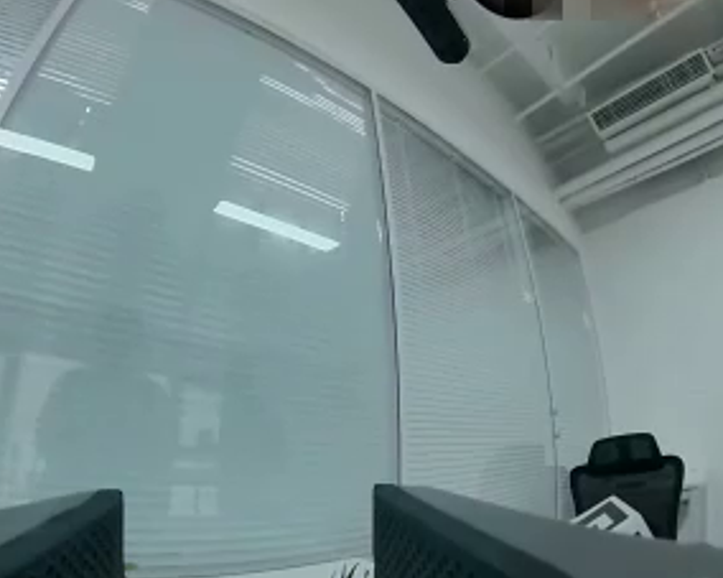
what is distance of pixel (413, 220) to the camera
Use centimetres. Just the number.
135.5
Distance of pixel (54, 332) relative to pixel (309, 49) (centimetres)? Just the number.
126.5
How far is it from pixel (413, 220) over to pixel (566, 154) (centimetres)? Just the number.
251.2
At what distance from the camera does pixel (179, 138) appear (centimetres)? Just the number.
80.6
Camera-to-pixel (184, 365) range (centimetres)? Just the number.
66.4
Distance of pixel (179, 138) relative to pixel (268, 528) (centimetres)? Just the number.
89.4
